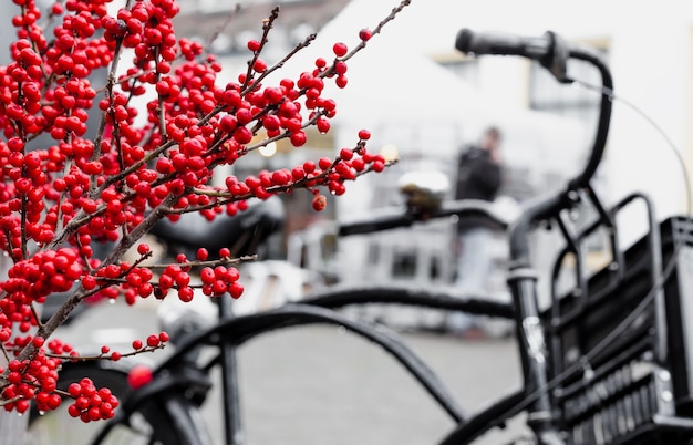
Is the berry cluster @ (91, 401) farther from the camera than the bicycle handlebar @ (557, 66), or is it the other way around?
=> bicycle handlebar
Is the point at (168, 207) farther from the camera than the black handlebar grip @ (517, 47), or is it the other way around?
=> black handlebar grip @ (517, 47)
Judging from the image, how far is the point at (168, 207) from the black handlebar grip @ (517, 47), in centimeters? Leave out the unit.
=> 56.1
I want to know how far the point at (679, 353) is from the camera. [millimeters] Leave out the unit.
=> 1544
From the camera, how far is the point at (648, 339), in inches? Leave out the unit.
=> 60.3
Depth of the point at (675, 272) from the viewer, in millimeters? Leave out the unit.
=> 1566
